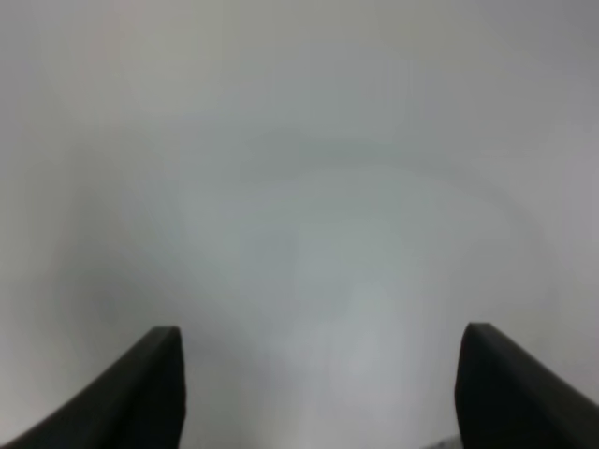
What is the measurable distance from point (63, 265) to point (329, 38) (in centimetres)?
15.3

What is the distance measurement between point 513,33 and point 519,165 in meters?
0.054

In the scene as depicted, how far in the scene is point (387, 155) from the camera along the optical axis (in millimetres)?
234

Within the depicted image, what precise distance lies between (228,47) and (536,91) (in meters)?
0.119

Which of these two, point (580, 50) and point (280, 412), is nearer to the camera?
point (580, 50)

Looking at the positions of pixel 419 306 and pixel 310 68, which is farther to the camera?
pixel 419 306

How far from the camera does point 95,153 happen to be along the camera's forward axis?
0.231 meters

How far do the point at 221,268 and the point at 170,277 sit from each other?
2.4 cm

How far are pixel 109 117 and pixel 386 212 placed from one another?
0.394ft

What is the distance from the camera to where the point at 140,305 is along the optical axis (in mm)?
268

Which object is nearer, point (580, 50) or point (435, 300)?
point (580, 50)

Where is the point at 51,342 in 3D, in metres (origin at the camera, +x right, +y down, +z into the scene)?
(-0.119, 0.059, 0.277)

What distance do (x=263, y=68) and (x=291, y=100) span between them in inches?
0.64

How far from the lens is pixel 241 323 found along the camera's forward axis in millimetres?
274

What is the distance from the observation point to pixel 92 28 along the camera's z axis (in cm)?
20.8

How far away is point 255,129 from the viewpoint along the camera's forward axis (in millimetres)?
227

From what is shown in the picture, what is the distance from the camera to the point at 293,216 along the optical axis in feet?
0.809

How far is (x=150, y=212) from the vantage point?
245 mm

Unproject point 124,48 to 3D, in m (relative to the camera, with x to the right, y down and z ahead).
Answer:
(-0.064, -0.064, 0.211)

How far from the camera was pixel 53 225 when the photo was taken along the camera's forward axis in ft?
0.810

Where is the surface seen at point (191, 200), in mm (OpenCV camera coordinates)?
(-46, -9, 242)
